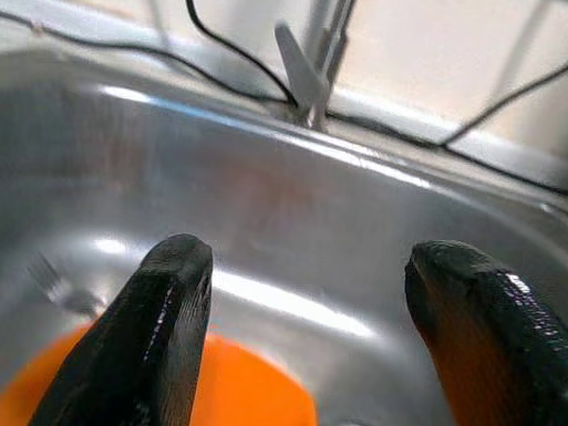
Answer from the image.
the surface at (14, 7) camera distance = 46cm
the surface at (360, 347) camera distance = 45cm
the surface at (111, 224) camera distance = 43cm
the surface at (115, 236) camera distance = 44cm
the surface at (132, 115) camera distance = 39cm
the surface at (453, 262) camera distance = 9cm
